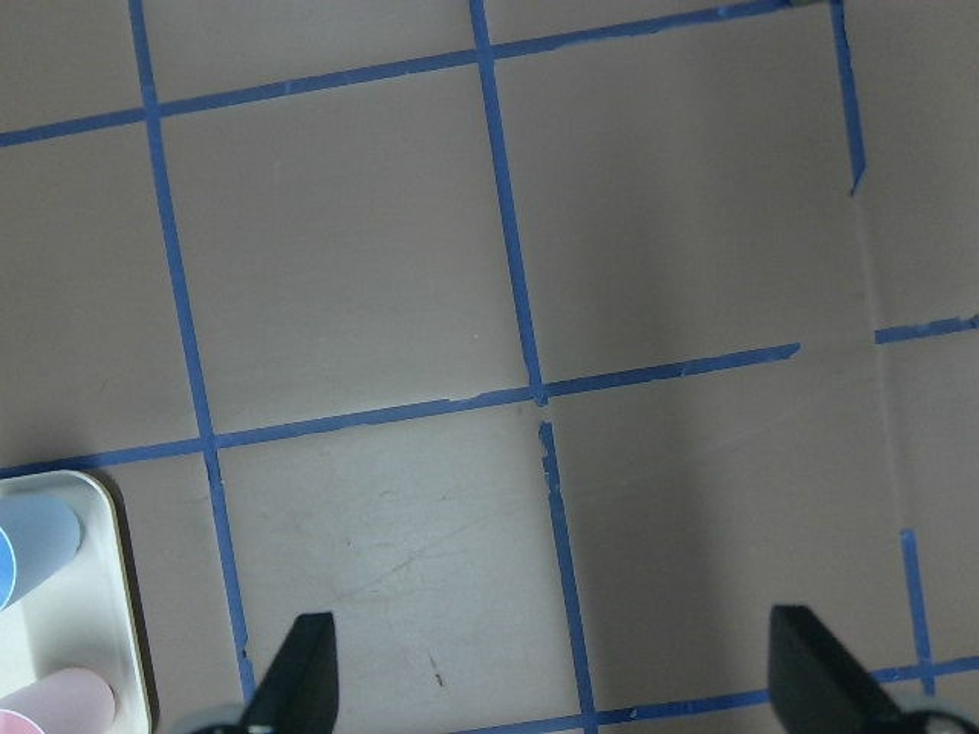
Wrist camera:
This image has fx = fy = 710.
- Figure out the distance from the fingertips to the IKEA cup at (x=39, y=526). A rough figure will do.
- 44 centimeters
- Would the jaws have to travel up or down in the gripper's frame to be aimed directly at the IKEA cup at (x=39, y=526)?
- down
